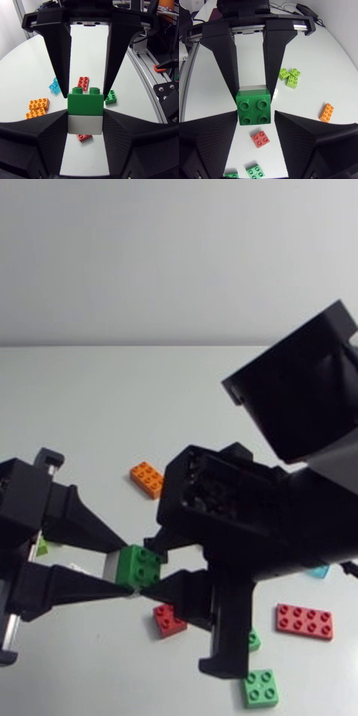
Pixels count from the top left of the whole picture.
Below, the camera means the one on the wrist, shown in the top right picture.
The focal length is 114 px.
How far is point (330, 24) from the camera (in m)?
0.684
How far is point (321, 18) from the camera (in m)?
0.762
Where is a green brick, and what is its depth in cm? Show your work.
Pixel: (253, 108)
Edges: (237, 108), (270, 106)
Span in pixels = sqrt((270 - 237)^2 + (108 - 106)^2) = 33 px
Actual span: about 3.8 cm
Distance from the camera = focal length * actual span / span in pixels = 114 * 3.8 / 33 = 13.1 cm
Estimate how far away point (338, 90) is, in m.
0.381
